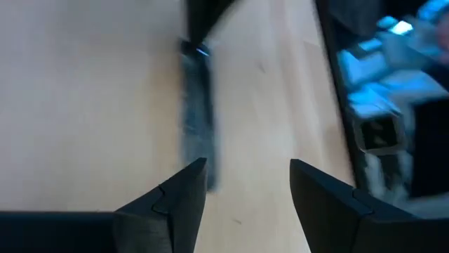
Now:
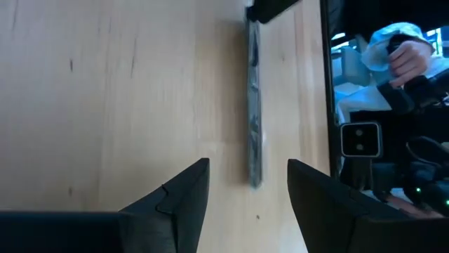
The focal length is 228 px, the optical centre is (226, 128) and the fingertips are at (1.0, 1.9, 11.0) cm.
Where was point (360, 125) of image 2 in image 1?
[377, 119]
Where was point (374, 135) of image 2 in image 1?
[392, 126]
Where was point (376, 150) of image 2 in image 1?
[395, 140]
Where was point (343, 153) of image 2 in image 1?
[360, 149]
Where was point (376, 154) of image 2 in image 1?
[395, 145]
